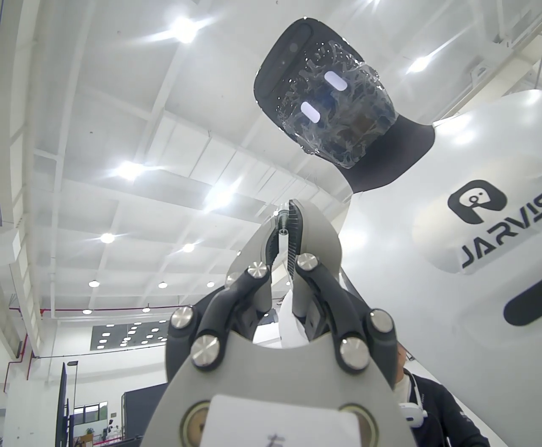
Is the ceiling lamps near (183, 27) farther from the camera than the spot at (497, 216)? yes
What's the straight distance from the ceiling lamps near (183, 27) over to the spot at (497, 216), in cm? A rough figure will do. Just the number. 379
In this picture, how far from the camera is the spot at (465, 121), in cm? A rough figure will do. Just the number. 20
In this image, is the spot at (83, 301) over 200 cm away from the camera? yes
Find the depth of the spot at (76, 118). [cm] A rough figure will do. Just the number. 287
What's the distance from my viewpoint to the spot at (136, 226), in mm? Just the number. 4251
